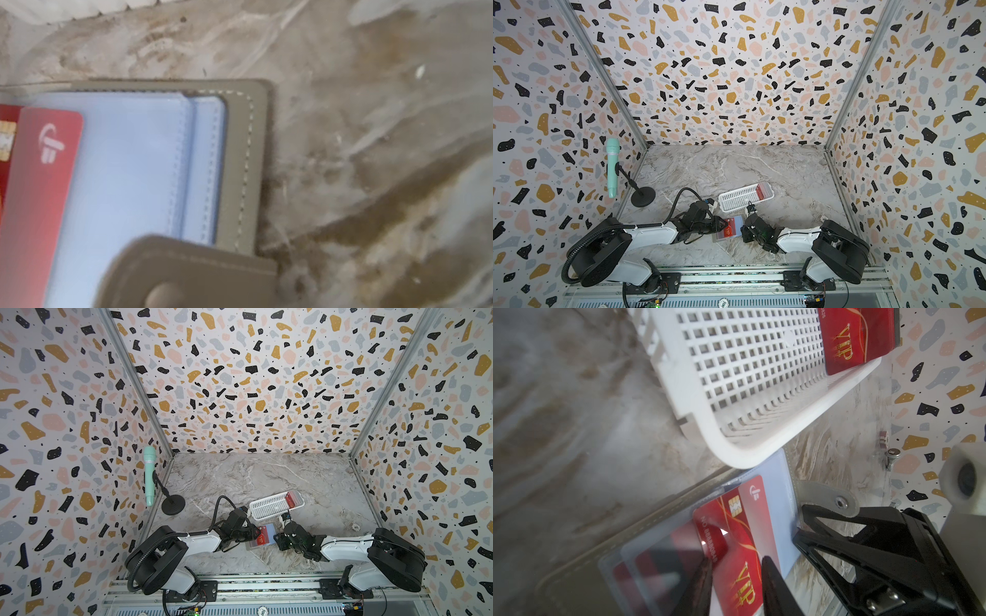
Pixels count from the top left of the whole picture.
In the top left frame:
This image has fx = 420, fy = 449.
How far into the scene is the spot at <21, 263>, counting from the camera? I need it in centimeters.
10.6 centimeters
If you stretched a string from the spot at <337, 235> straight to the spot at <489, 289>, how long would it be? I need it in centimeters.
3.0 centimeters
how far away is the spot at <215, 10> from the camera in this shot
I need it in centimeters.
12.2 centimeters
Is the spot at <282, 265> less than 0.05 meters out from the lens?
no
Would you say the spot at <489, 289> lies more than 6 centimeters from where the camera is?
yes
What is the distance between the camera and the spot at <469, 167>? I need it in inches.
3.9 inches
